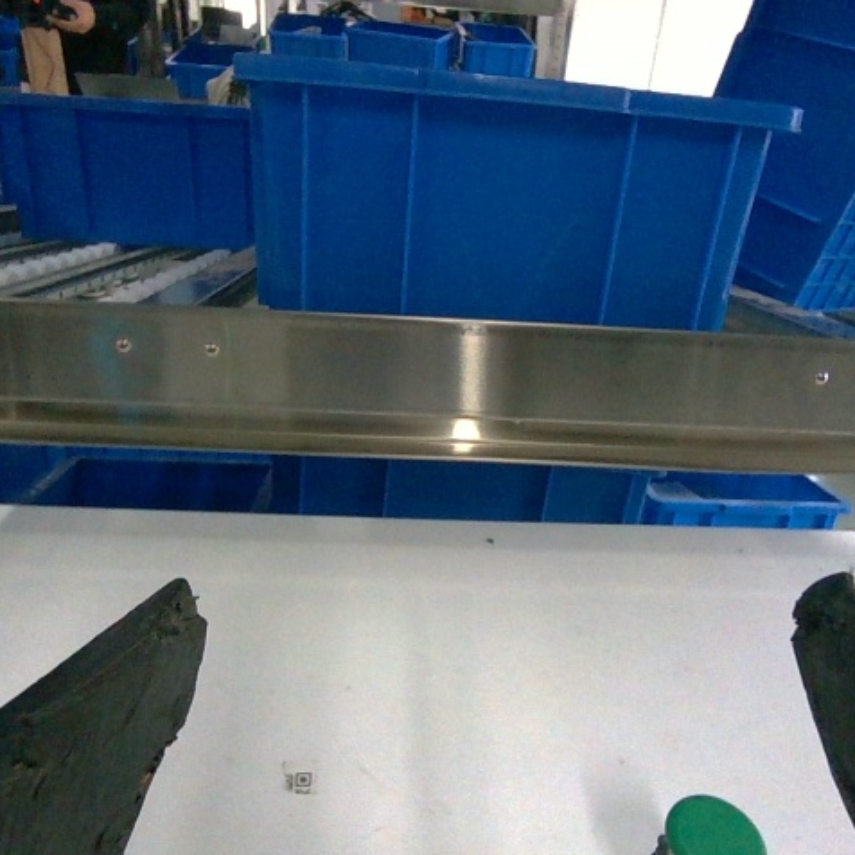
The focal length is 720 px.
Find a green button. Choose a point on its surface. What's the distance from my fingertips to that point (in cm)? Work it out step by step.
Where the fingertips would meet: pixel (498, 602), depth ≈ 10.1 cm
Green button: pixel (713, 832), depth ≈ 27.8 cm
Forward = object depth − fingertip depth = 27.8 − 10.1 = 17.7 cm
Right of the fingertips ≈ 10.0 cm
Down from the fingertips ≈ 13.1 cm
Straight-line distance = √(forward² + right² + down²) = √(17.7² + 10.0² + 13.1²) = 24.2 cm
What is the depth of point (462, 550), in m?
0.543
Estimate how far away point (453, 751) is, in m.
0.392
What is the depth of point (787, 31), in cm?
66.6
